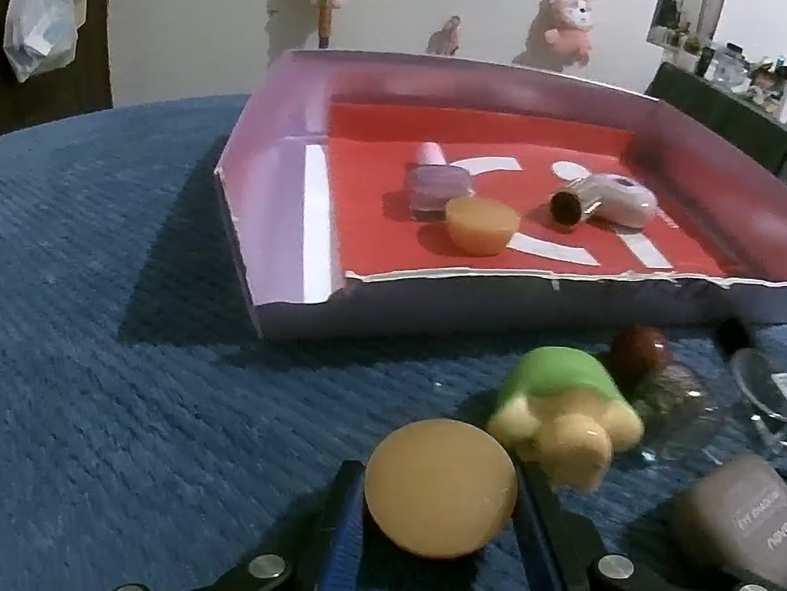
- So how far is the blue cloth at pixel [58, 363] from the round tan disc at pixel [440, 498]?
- 15.6 centimetres
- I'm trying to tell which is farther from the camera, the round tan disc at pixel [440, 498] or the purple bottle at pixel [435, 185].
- The purple bottle
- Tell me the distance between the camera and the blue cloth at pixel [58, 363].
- 14.4 centimetres
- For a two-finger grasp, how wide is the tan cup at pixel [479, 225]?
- 3.5 centimetres
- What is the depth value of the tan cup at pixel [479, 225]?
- 21.9 centimetres
